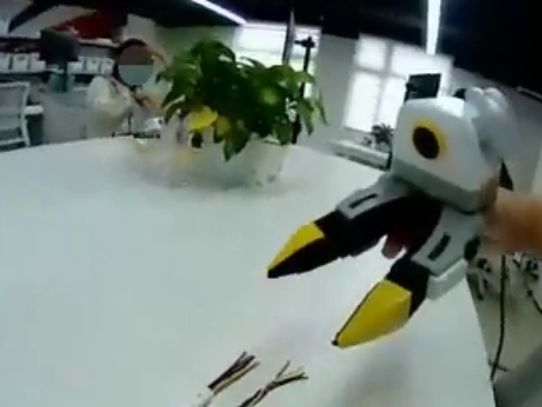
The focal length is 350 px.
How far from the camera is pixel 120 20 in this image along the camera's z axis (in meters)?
5.65

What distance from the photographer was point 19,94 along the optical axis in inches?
87.64

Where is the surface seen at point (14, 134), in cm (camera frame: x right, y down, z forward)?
(-200.2, -66.0, 225.7)

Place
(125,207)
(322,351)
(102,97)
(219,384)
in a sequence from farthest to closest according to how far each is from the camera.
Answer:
(102,97)
(125,207)
(322,351)
(219,384)

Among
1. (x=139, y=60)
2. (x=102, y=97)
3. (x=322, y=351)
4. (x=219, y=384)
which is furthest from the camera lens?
(x=139, y=60)

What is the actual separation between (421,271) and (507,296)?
3.56 metres

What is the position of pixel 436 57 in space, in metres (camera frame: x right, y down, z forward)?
(2.752, -2.464, 4.988)

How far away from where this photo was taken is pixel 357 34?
546.7 cm

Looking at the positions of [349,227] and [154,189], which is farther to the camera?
[154,189]

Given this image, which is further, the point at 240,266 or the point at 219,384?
the point at 240,266

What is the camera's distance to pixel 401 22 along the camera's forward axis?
15.223ft

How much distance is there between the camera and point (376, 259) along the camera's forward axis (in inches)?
22.14

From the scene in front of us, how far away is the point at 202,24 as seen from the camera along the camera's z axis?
6076 millimetres

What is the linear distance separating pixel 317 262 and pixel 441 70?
5.96 m

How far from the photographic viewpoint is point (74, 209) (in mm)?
494

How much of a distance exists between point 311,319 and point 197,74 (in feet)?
1.87

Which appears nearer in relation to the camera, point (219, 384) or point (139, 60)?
point (219, 384)

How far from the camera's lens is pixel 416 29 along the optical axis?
15.981 ft

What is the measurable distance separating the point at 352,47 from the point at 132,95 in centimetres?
505.8

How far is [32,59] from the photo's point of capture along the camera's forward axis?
4.21 m

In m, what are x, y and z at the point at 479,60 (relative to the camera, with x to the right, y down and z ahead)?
(3.437, -2.436, 4.670)

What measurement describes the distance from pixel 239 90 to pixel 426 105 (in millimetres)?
548

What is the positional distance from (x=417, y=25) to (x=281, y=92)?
5.12 meters
